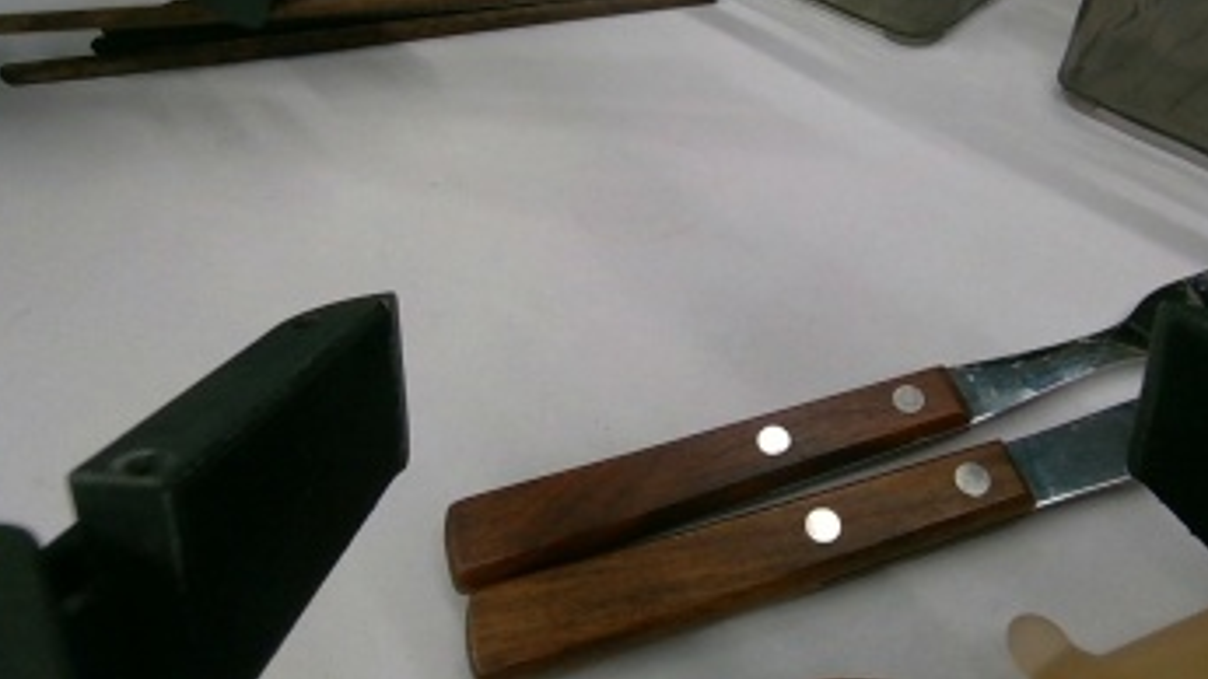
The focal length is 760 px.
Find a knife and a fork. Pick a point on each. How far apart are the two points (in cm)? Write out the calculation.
Knife: pixel (667, 586), depth ≈ 12.3 cm
Fork: pixel (547, 519), depth ≈ 13.2 cm
Gap in the image plane ≈ 2.2 cm
Depth gap = 13.2 − 12.3 = 0.9 cm
Straight-line distance = √(gap in the image plane² + depth gap²) = √(2.2² + 0.9²) = 2.4 cm
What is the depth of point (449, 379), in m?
0.166
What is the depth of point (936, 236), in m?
0.178
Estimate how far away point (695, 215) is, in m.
0.191
